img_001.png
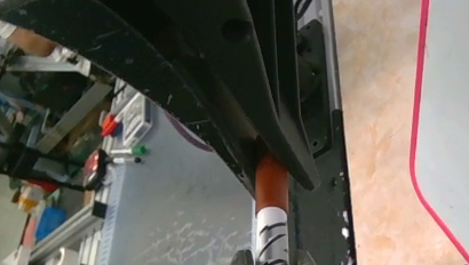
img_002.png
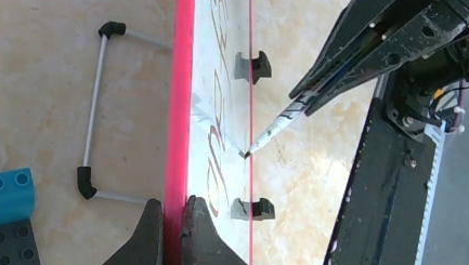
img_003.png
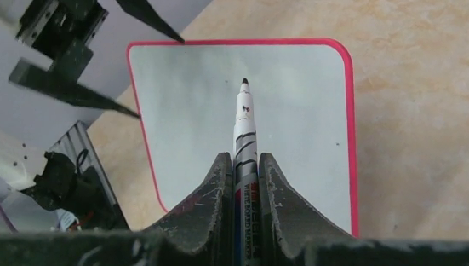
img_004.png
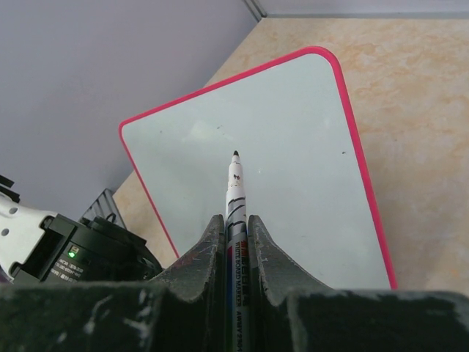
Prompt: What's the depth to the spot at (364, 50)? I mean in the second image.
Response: Along the camera's viewing axis, the spot at (364, 50) is 30.8 cm out.

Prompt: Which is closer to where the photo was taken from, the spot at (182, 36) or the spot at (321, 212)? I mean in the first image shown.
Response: Between the spot at (321, 212) and the spot at (182, 36), the nearer to the camera turns out to be the spot at (182, 36).

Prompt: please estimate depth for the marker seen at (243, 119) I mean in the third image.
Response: In camera coordinates, the marker seen at (243, 119) has a depth of 15.8 cm.

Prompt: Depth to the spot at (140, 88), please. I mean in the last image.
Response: The picture puts the spot at (140, 88) at a depth of 92.9 cm.

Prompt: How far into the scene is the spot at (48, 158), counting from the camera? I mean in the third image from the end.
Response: The picture puts the spot at (48, 158) at a depth of 34.2 cm.

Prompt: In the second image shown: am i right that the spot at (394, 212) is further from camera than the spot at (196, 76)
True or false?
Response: true

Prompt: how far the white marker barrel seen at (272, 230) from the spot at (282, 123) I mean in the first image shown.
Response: A straight line from the white marker barrel seen at (272, 230) to the spot at (282, 123) would be 3.8 cm long.

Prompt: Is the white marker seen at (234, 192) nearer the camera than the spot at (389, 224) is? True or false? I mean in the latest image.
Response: true

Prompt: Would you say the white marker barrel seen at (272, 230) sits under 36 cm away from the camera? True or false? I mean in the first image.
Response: true

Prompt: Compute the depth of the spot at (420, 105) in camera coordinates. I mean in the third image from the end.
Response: From the lens, the spot at (420, 105) is about 63.3 cm away.

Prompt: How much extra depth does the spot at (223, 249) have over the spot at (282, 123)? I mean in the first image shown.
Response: The additional distance from the camera to the spot at (223, 249), beyond the spot at (282, 123), is 39.6 cm.

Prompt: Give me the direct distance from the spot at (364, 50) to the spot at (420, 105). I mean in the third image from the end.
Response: distance from the spot at (364, 50) to the spot at (420, 105) is roughly 36.1 cm

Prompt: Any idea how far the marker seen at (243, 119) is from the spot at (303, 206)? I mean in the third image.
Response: Between the marker seen at (243, 119) and the spot at (303, 206), the distance is 7.3 cm.

